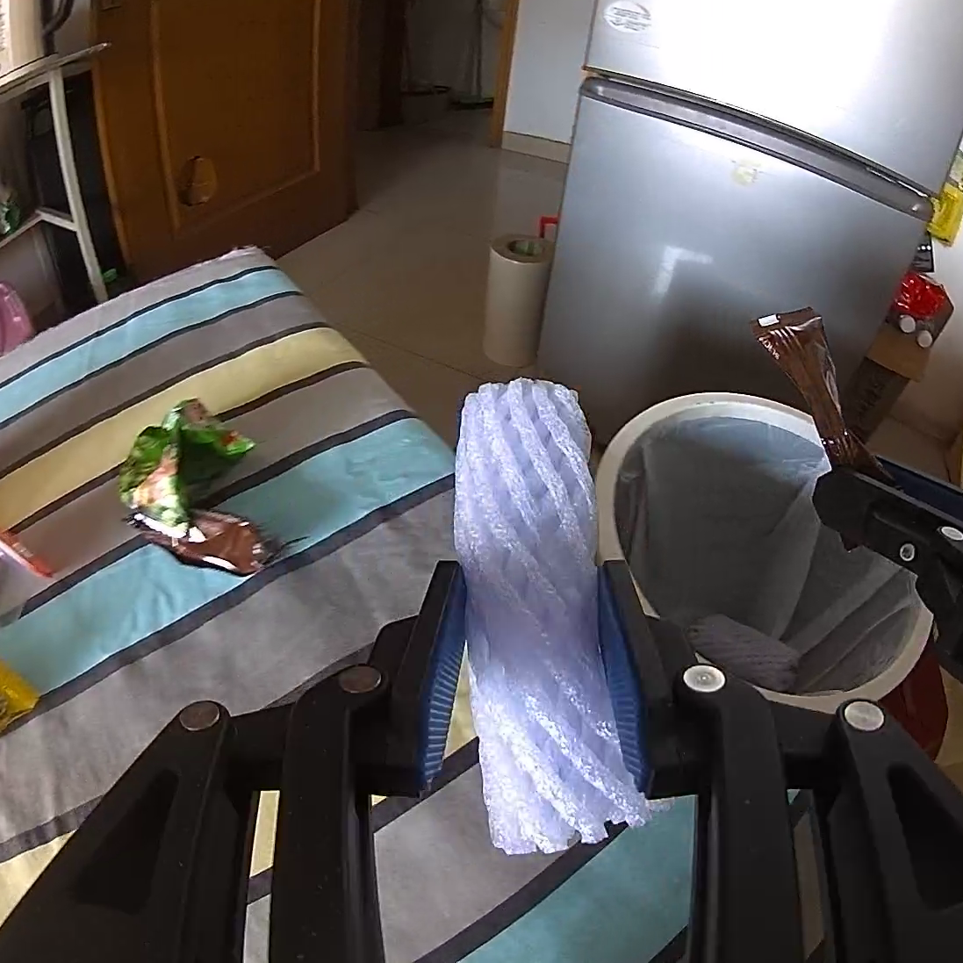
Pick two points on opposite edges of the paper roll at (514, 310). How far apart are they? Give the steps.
Actual size ≈ 27.4 cm
Edge pixels: (507, 366), (524, 235)
Size in the image = √((524 − 507)² + (366 − 235)²) = 132 px
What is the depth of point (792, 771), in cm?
6.3
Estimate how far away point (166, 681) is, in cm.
15.5
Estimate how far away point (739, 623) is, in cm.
45.0
